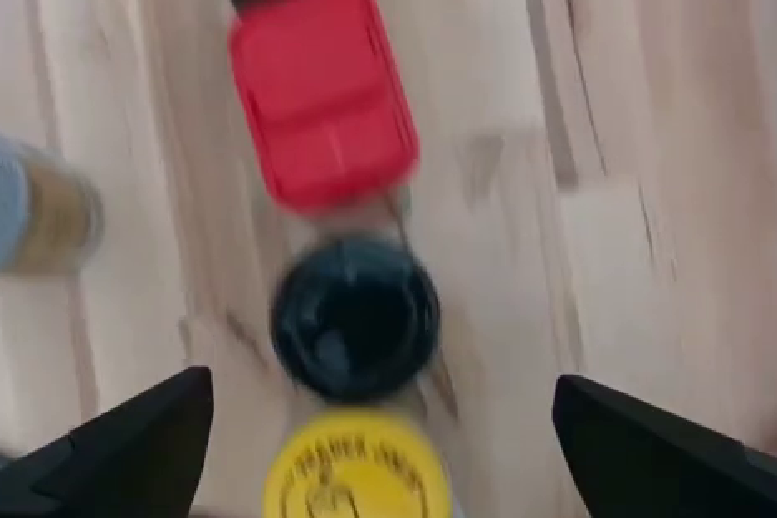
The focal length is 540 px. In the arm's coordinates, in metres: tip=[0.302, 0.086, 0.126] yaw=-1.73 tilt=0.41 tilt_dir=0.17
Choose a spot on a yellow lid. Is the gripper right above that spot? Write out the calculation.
Yellow lid: pixel (357, 495)
Going straight down, the gripper lands at: (393, 378)
Error right in the image ≈ -0.009 m
Error up in the image ≈ -0.029 m
Image right, in the arm's axes = (cos(yaw), sin(yaw)) = (cos(-1.73), sin(-1.73)) = (-0.159, -0.987)
Image up, in the arm's axes = (-sin(yaw), cos(yaw)) = (0.987, -0.159)
Move = error right × image right + error up × image up = -0.009 × (-0.159, -0.987) + (-0.029) × (0.987, -0.159) = (-0.027, 0.013) m
Target = tip + move = (0.302, 0.086) + (-0.027, 0.013) = (0.275, 0.099) m
Distance to move = √((-0.027)² + 0.013²) = 0.030 m
Lined up (within 0.02 m)? 0.030 ≥ 0.02, so no
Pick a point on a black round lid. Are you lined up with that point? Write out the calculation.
Black round lid: pixel (357, 307)
Going straight down, the gripper lands at: (393, 378)
Error right in the image ≈ -0.009 m
Error up in the image ≈ 0.018 m
Image right, in the arm's axes = (cos(yaw), sin(yaw)) = (cos(-1.73), sin(-1.73)) = (-0.159, -0.987)
Image up, in the arm's axes = (-sin(yaw), cos(yaw)) = (0.987, -0.159)
Move = error right × image right + error up × image up = -0.009 × (-0.159, -0.987) + 0.018 × (0.987, -0.159) = (0.019, 0.006) m
Target = tip + move = (0.302, 0.086) + (0.019, 0.006) = (0.321, 0.092) m
Distance to move = √(0.019² + 0.006²) = 0.01992 m
Lined up (within 0.02 m)? 0.01992 < 0.02, so yes
